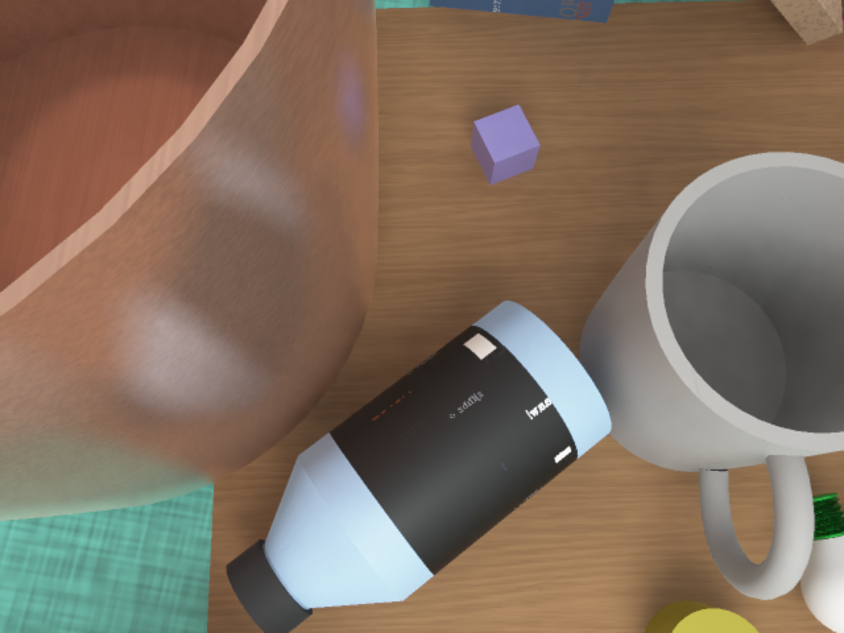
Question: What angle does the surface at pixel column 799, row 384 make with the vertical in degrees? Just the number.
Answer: 1

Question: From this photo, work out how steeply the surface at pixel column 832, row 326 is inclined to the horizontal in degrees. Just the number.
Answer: 89

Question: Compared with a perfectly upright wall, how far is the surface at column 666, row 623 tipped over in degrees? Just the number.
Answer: 0

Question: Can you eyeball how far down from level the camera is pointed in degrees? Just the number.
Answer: 74

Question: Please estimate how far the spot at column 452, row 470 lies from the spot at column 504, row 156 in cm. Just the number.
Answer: 13.5

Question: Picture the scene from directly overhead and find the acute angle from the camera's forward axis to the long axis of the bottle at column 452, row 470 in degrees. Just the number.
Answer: 52

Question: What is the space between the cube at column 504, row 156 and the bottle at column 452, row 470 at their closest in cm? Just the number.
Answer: 6.3

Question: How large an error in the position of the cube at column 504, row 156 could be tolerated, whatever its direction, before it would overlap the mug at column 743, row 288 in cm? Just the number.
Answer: 6.1

